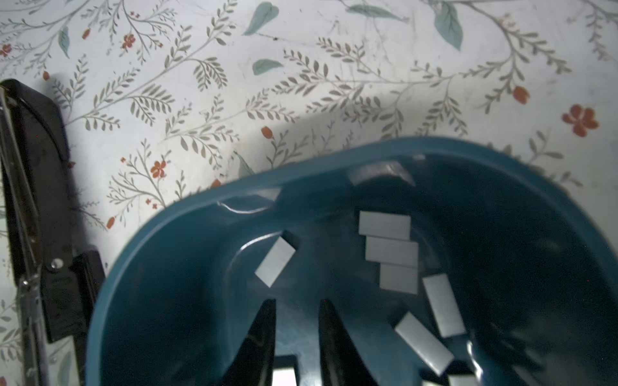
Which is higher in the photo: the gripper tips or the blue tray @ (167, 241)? The blue tray @ (167, 241) is higher in the photo.
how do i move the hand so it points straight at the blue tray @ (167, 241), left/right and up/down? For a straight-on approach to the blue tray, shift the end effector 2.0 inches to the left and 1.2 inches up.
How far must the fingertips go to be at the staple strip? Straight-line range from the fingertips to the staple strip: 1.4 inches.
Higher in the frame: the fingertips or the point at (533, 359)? The fingertips are higher in the frame.
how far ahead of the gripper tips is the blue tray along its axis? The approach depth from the fingertips to the blue tray is about 0.3 inches.
